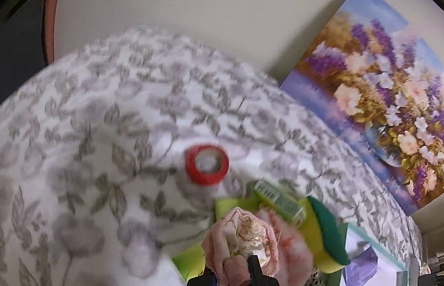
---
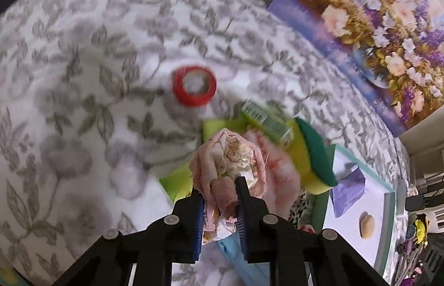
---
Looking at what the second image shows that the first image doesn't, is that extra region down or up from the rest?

down

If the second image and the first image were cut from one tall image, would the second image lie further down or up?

down

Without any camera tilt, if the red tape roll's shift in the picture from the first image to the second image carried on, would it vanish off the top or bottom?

top

